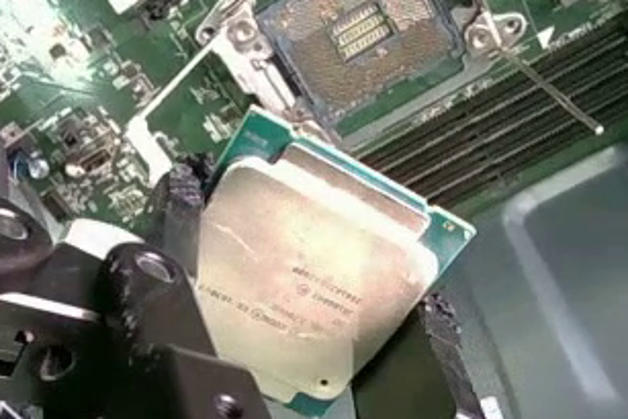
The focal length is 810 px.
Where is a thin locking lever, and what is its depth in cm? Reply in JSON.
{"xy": [545, 88], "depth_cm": 30.0}
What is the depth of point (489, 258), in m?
0.311
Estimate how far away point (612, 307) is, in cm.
26.1
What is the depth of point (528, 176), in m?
0.323
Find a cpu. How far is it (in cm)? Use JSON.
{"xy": [307, 268], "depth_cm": 14.4}
